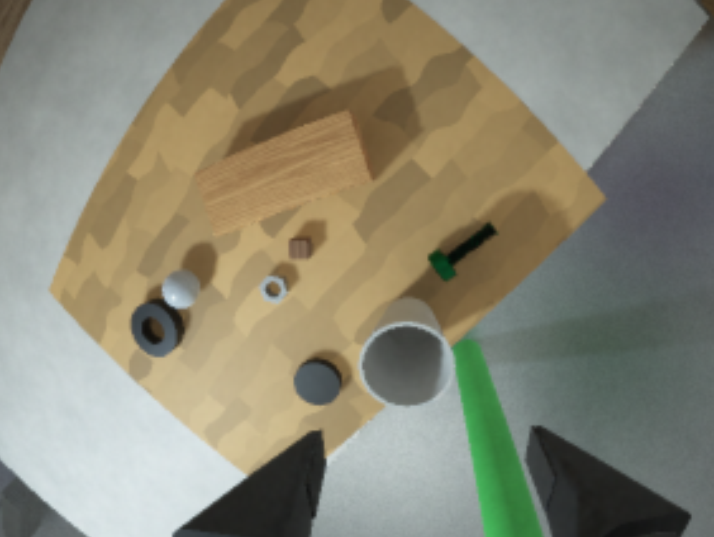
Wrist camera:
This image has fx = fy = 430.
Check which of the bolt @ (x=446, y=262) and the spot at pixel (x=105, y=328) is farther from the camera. the spot at pixel (x=105, y=328)
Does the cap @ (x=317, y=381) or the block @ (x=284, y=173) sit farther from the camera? the cap
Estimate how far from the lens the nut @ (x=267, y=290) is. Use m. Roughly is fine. about 0.41 m
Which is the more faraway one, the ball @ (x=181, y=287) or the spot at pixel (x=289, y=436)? the spot at pixel (x=289, y=436)
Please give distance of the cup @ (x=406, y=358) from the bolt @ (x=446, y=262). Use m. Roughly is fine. about 0.10 m
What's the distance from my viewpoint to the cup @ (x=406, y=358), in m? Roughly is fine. about 0.39 m
